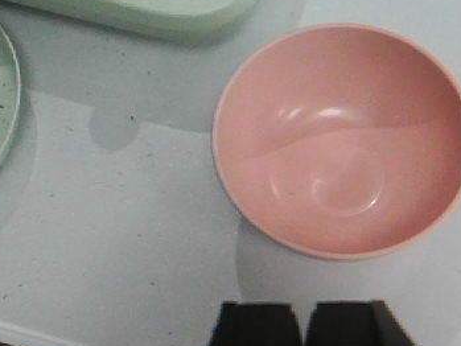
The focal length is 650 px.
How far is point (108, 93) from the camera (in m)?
0.411
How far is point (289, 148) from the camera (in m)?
0.383
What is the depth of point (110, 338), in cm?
35.4
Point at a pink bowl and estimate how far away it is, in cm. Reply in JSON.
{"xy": [344, 141], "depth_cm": 38.8}
